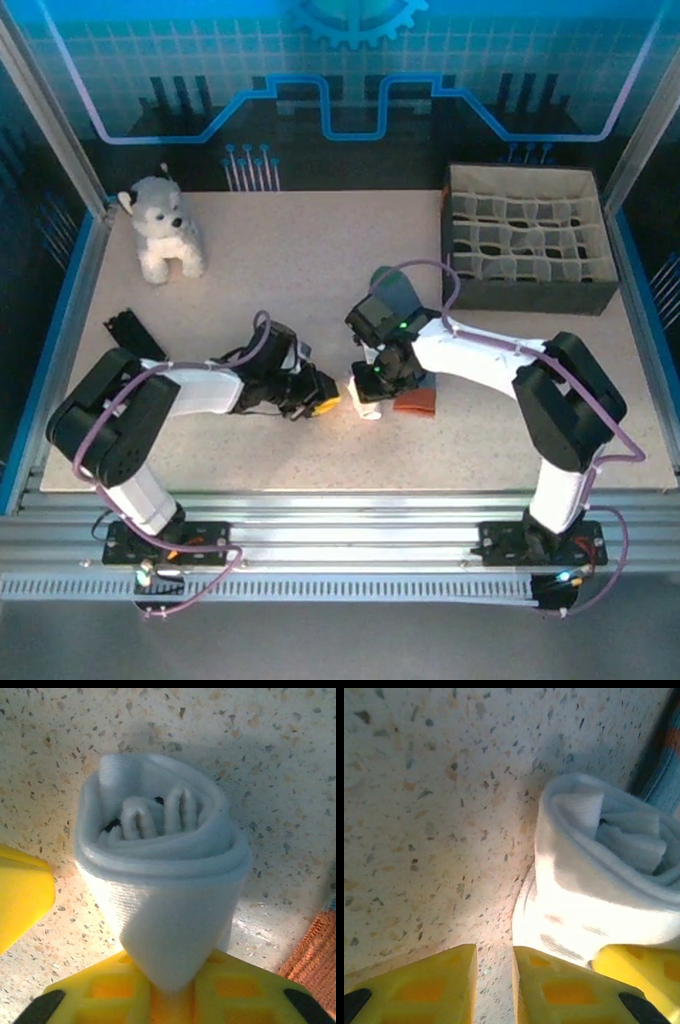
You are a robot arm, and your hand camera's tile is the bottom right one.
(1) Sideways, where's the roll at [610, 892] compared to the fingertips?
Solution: Right 0.035 m
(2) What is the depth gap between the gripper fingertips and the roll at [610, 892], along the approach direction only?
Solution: 0.007 m
